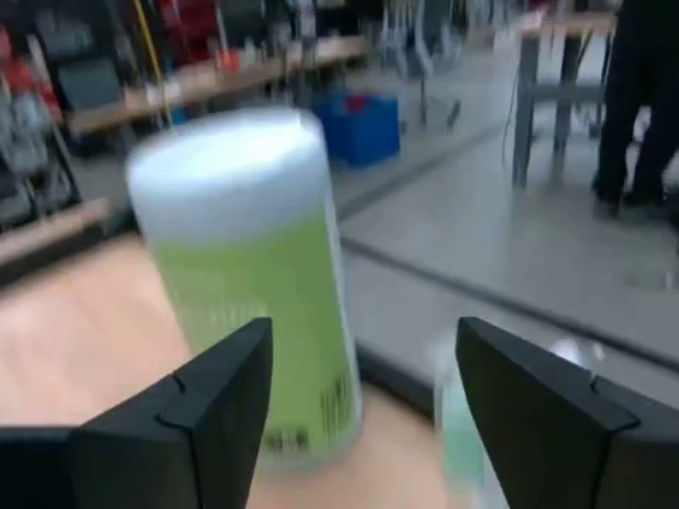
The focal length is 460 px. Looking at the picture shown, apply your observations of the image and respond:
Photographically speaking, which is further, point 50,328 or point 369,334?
point 369,334

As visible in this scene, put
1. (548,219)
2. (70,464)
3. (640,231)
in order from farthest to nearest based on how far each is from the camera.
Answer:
(548,219)
(640,231)
(70,464)

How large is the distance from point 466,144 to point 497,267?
4.979 ft

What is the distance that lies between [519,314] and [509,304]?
0.205 ft

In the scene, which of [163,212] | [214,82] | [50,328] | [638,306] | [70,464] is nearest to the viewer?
[70,464]

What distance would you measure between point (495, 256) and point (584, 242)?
1.246 ft

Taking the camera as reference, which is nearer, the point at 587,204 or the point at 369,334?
the point at 369,334

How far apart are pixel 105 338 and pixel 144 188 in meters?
0.32

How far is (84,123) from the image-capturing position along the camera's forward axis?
6.288 feet

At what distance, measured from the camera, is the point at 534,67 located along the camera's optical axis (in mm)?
2268

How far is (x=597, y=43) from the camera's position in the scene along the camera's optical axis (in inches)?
99.16

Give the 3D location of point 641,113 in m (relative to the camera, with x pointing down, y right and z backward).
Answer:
(-0.566, 1.212, -1.873)

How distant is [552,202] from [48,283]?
2270mm

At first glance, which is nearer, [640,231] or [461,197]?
[640,231]

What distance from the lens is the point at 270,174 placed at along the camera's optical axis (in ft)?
0.67

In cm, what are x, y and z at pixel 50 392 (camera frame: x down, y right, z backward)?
(12.5, -26.3, -40.0)

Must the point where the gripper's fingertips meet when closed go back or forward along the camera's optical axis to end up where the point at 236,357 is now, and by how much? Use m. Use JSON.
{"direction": "back", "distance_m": 0.029}

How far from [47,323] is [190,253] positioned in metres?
0.39

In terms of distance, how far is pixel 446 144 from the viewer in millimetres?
3224

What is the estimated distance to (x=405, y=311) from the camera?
174.6 cm

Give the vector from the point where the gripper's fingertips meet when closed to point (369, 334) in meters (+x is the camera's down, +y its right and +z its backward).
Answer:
(0.273, 0.103, -1.565)

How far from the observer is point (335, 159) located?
10.311 ft

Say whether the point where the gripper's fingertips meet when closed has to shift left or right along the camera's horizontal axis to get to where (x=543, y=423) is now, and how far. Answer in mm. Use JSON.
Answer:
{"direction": "right", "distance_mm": 26}

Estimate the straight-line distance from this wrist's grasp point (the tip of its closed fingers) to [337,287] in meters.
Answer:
0.15

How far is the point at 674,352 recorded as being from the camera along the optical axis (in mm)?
1405

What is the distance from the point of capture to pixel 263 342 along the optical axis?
91 millimetres

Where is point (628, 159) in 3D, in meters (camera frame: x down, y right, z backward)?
(-0.416, 1.259, -2.031)
